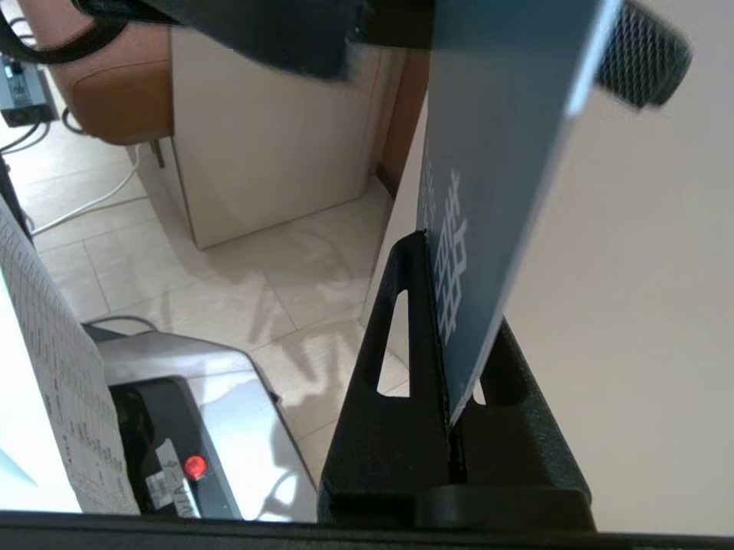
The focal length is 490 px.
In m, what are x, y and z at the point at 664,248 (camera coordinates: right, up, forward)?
(0.262, 0.023, 0.426)

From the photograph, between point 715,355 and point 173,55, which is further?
point 173,55

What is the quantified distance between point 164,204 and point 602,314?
955 mm

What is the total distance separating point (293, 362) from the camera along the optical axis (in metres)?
0.928

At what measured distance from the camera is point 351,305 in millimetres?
1005

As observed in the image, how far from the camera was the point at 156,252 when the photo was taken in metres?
1.049

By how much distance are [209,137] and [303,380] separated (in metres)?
0.465

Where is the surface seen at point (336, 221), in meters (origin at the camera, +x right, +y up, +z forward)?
(-0.073, 0.122, 1.131)

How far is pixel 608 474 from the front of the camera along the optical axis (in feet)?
2.185

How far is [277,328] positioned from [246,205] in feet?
0.884

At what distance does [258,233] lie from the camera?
109.7cm

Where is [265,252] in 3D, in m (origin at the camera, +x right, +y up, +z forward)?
(-0.220, 0.048, 1.067)

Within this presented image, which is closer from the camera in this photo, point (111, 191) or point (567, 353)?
point (567, 353)

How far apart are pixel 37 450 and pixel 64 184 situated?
1.120 m

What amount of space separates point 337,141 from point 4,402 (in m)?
0.908

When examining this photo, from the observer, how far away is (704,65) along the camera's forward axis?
0.336 m

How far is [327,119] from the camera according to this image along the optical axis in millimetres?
972

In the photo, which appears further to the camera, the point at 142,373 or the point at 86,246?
the point at 86,246

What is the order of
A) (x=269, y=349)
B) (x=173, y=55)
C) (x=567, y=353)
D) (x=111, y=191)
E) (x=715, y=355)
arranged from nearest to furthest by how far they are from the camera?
(x=715, y=355), (x=567, y=353), (x=173, y=55), (x=269, y=349), (x=111, y=191)

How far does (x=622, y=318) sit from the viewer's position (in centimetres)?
49.8

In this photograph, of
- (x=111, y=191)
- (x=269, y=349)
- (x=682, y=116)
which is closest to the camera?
(x=682, y=116)

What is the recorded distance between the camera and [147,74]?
73.5 cm

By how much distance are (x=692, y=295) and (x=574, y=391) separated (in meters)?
0.231
